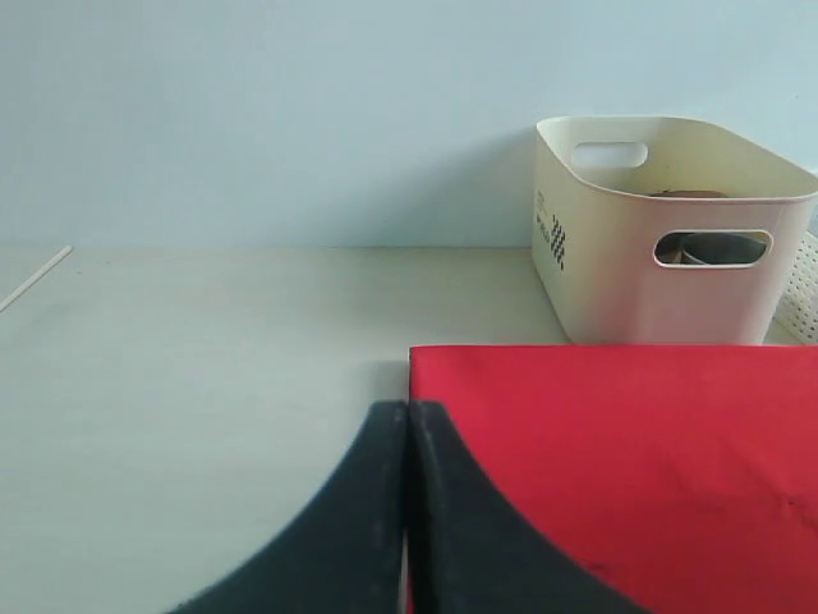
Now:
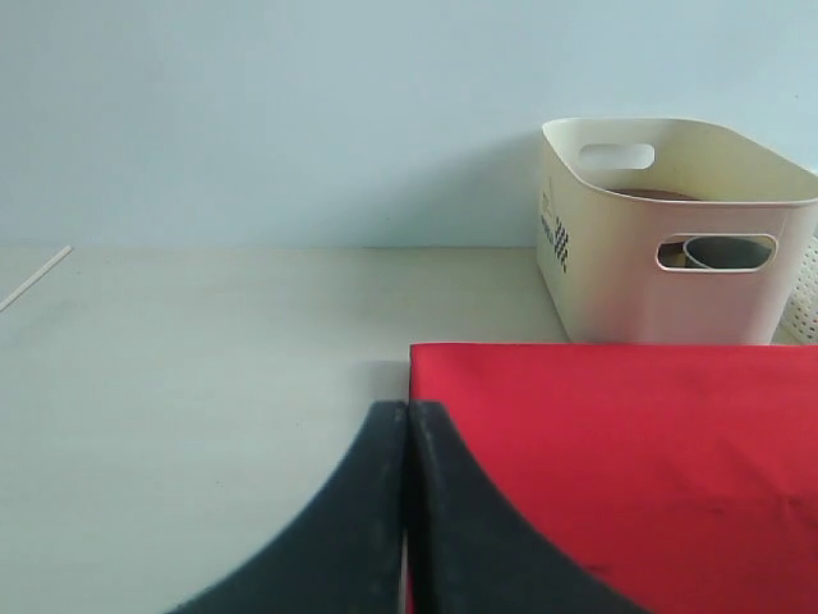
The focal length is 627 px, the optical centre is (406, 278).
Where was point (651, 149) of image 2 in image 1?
[644, 146]
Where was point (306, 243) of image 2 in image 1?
[302, 244]
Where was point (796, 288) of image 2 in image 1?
[792, 285]
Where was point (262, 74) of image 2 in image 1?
[257, 76]
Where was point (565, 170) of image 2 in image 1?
[561, 169]
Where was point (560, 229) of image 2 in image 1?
[556, 227]
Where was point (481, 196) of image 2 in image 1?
[477, 195]
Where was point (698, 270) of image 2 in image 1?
[694, 266]
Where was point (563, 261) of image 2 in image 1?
[559, 259]
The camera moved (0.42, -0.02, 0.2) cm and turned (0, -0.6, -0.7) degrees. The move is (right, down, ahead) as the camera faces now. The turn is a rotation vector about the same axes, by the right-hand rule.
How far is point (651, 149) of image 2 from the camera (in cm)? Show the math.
Same point in image 1: (644, 146)
Lens distortion: small
With the camera's turn undone = (644, 146) rotated by (0, 0.6, 0.7) degrees = (653, 148)
Parallax in x = 653 − 651 = 2 px, too small to triangulate
Estimated depth ≈ 62.9 cm
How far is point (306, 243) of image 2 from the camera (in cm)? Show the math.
Same point in image 1: (302, 244)
Lens distortion: small
With the camera's turn undone = (302, 244) rotated by (0, 0.6, 0.7) degrees = (309, 243)
Parallax in x = 309 − 306 = 3 px, too small to triangulate
Estimated depth ≈ 68.1 cm
